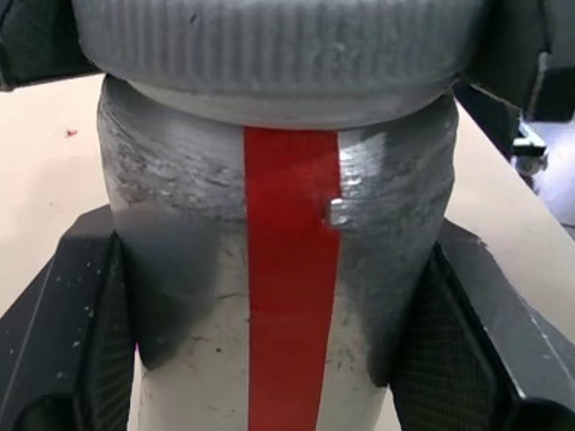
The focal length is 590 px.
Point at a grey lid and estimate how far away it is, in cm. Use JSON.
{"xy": [246, 14], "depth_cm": 5.3}
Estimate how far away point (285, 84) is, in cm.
5.4
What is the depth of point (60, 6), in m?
0.068
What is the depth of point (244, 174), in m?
0.061
